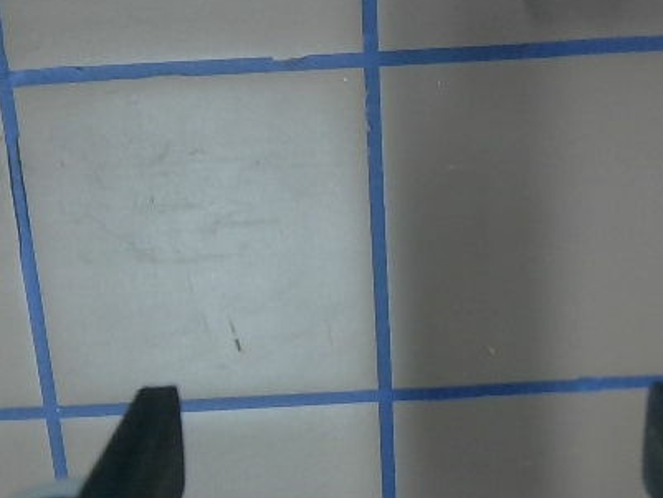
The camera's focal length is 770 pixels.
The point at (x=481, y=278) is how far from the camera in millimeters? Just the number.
529
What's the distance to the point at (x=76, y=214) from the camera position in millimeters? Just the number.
524
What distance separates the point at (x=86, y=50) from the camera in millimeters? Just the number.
493
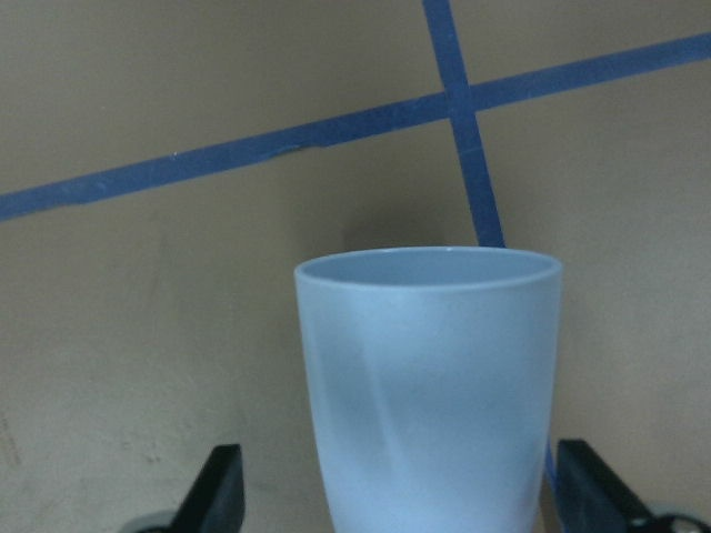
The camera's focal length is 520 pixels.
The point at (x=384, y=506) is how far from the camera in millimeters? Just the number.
139
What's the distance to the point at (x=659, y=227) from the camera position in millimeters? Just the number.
203
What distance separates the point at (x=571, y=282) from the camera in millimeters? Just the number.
201
